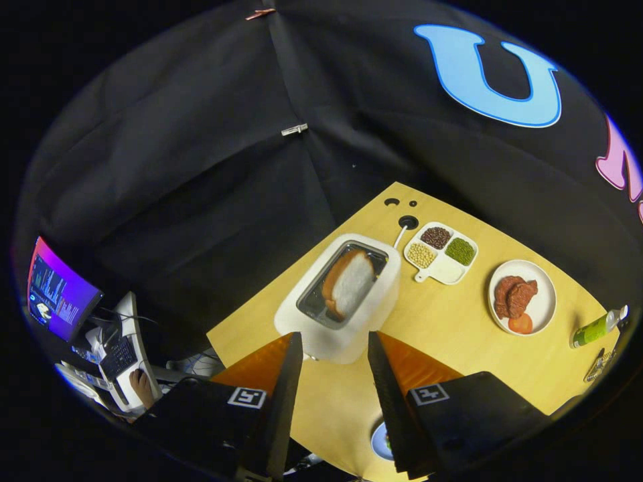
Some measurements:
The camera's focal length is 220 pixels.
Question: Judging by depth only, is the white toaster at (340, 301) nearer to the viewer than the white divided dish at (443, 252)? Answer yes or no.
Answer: yes

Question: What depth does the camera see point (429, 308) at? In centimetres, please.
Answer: About 39.7 centimetres.

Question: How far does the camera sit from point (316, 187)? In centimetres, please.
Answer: Its depth is about 91.1 centimetres.

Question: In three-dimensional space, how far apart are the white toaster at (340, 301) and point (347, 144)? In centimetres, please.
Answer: Somewhere around 72.0 centimetres.

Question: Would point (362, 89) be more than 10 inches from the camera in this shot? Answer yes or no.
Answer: yes

